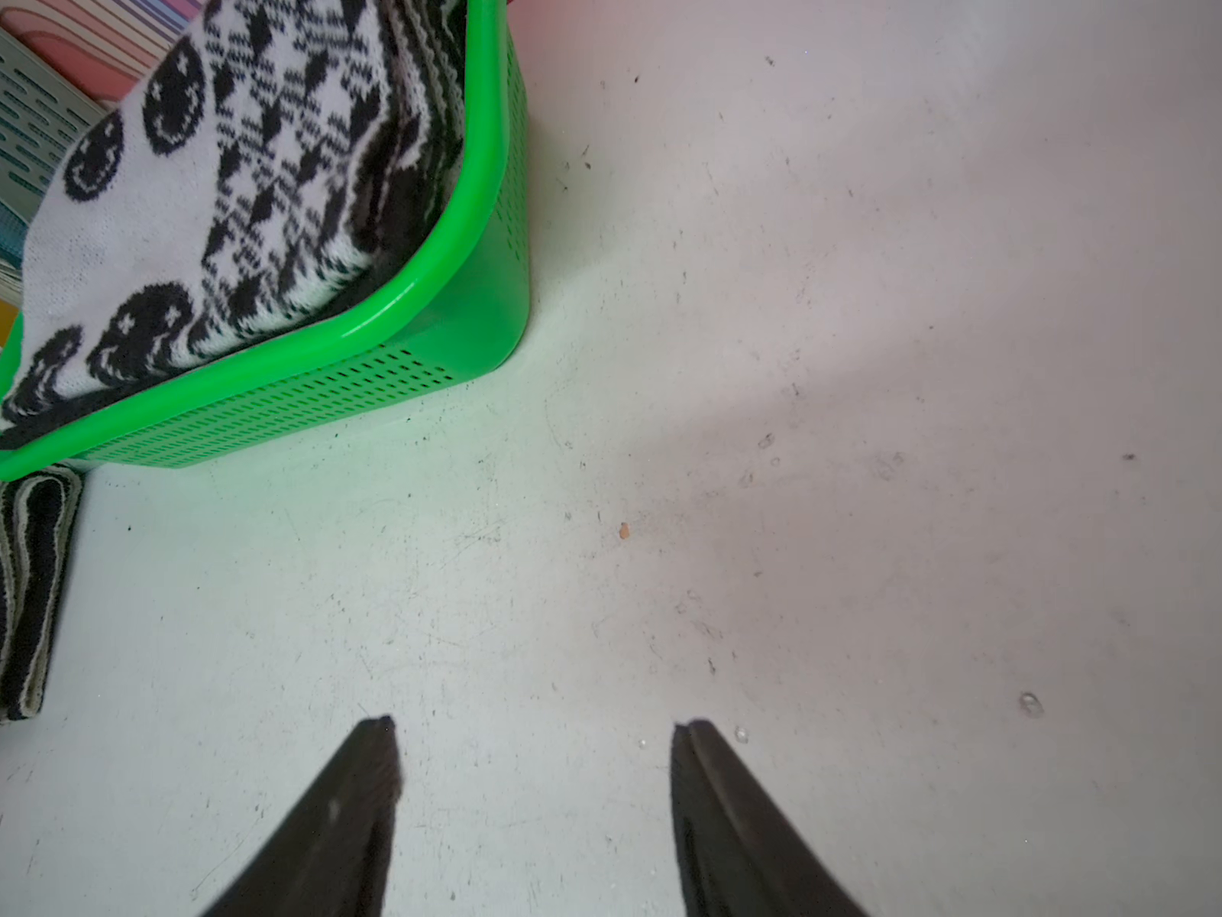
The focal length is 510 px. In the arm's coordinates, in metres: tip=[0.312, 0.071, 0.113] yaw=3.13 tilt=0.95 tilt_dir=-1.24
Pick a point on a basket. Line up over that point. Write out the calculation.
Basket: pixel (437, 263)
Going straight down, the gripper lands at: (675, 726)
Offset right in the picture ≈ -0.044 m
Offset up in the picture ≈ 0.131 m
Picture right, in the arm's axes = (cos(yaw), sin(yaw)) = (cos(3.13), sin(3.13)) = (-1.000, 0.012)
Picture up, in the arm's axes = (-sin(yaw), cos(yaw)) = (-0.012, -1.000)
Move = offset right * picture right + offset up * picture up = -0.044 * (-1.000, 0.012) + 0.131 * (-0.012, -1.000) = (0.042, -0.132) m
Target = tip + move = (0.312, 0.071) + (0.042, -0.132) = (0.354, -0.061) m
Length of the move = sqrt(0.042^2 + (-0.132)^2) = 0.139 m
Lined up already (within 0.02 m)? 0.139 >= 0.02, so no
